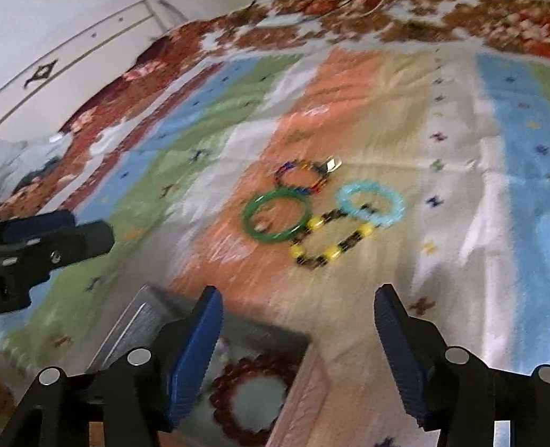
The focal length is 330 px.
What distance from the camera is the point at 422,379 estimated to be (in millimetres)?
69

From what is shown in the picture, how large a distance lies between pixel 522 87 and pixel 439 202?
34.1 cm

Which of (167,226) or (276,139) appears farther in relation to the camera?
(276,139)

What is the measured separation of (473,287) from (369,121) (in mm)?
278

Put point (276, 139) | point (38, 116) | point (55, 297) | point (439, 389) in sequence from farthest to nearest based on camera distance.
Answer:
point (38, 116) → point (276, 139) → point (55, 297) → point (439, 389)

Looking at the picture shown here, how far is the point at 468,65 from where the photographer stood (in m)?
0.475

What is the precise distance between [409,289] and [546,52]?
2.228ft

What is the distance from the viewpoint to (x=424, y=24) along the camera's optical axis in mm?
637

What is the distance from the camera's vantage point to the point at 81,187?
0.532m

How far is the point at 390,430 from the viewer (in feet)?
0.551

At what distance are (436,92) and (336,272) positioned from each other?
0.348m

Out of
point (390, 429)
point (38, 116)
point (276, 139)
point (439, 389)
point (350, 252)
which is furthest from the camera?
point (38, 116)

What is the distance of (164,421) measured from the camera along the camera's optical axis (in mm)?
65

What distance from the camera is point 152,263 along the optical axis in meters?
0.336

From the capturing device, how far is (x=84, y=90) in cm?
88.5

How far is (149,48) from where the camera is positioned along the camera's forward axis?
3.341ft

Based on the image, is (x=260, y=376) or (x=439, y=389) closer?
(x=439, y=389)

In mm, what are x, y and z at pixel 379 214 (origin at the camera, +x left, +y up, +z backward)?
(-101, 8, -305)

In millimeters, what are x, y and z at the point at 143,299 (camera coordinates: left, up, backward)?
(101, -58, -231)

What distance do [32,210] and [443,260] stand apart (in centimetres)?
67.7

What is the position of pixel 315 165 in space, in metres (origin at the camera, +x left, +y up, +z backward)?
(-0.048, 0.070, -0.387)

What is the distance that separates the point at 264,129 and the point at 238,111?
0.100 m
